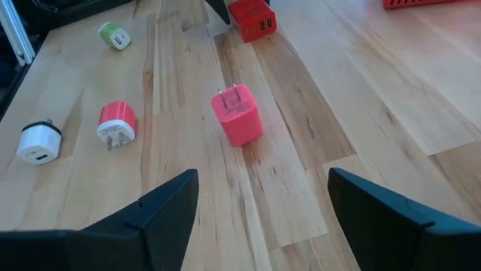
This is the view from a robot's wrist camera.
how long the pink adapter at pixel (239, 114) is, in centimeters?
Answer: Estimated 5.0 cm.
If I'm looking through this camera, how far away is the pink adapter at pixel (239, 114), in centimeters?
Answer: 19.2 cm, roughly.
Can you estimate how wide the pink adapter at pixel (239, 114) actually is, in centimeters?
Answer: Something like 3.2 cm.
